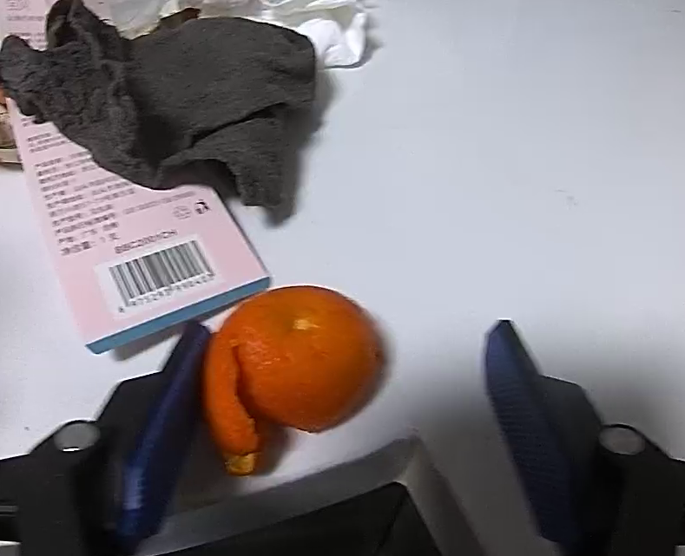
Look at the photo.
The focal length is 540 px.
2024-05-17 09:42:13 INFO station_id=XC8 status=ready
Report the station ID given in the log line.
XC8
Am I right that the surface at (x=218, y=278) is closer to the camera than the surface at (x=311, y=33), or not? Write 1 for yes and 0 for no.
1
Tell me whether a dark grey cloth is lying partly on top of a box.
Yes, it is.
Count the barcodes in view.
There is one barcode.
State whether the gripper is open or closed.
The gripper is open.
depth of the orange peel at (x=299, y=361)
10.8 cm
